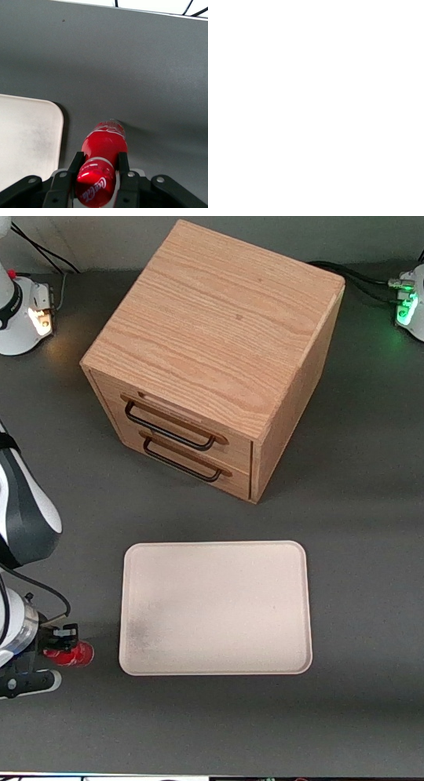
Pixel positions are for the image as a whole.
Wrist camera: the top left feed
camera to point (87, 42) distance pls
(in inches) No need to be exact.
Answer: 11
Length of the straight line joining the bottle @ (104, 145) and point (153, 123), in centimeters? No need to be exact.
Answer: 16
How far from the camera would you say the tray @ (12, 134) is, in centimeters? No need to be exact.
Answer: 30
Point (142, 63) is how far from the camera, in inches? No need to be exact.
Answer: 11
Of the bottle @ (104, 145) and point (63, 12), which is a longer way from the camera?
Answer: point (63, 12)
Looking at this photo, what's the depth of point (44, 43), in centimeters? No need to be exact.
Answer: 30
